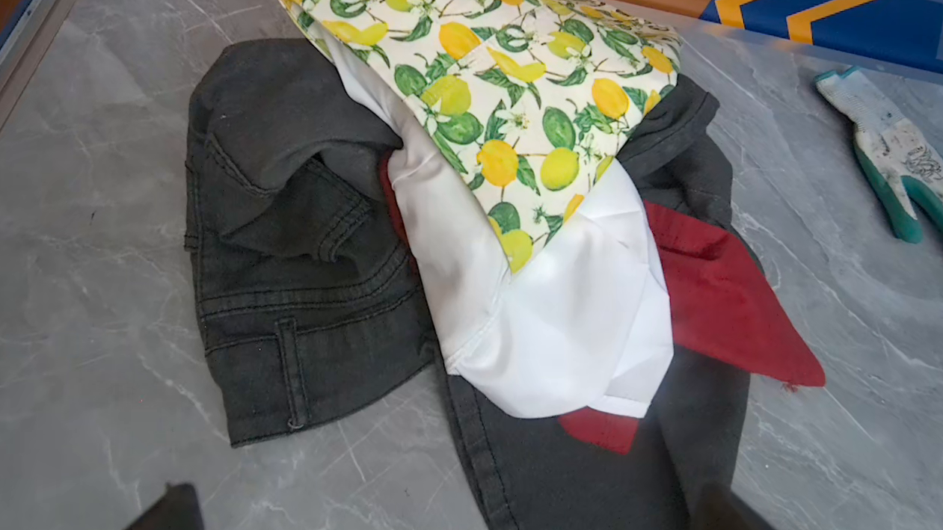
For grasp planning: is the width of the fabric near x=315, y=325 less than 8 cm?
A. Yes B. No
B.
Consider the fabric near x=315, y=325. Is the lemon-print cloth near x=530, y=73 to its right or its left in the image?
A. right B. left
A.
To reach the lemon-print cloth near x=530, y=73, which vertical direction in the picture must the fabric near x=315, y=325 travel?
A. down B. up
B.
